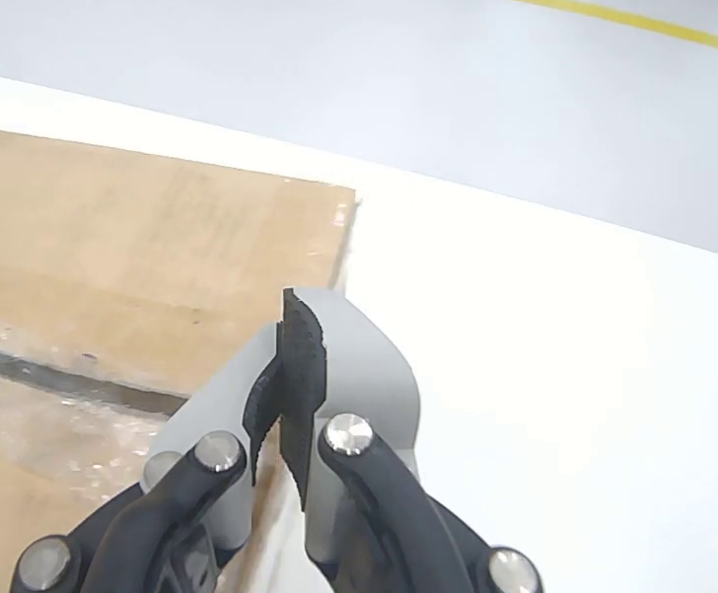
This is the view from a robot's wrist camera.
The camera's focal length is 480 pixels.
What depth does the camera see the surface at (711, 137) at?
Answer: 59.5 in
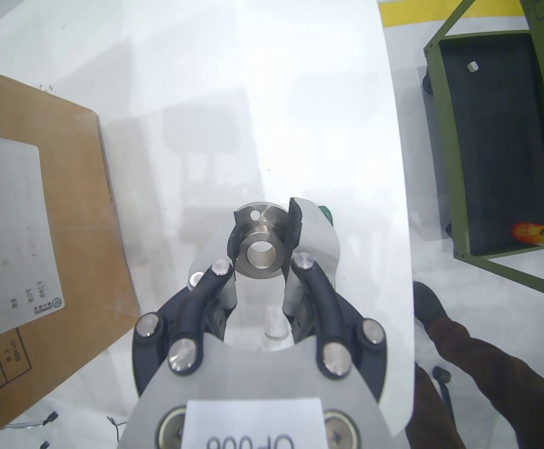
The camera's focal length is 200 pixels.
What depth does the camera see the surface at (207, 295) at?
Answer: 3.0 in
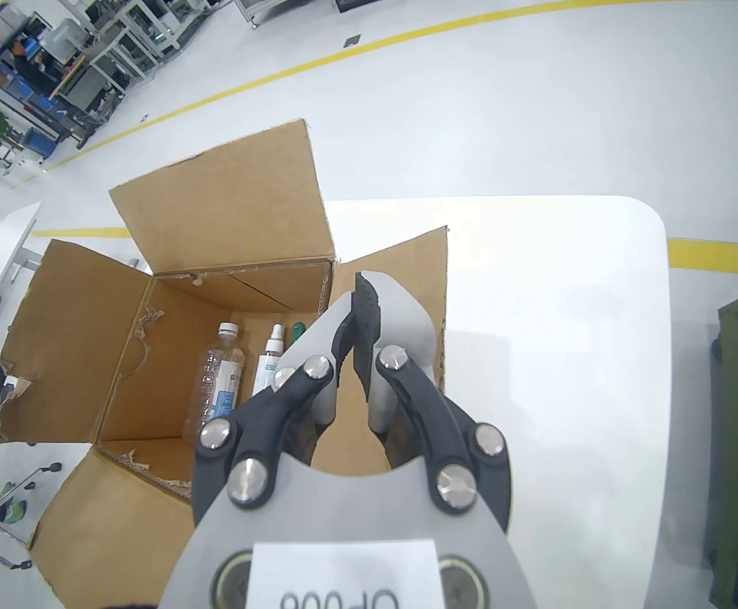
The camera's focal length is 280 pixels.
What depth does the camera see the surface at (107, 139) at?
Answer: 136.9 in
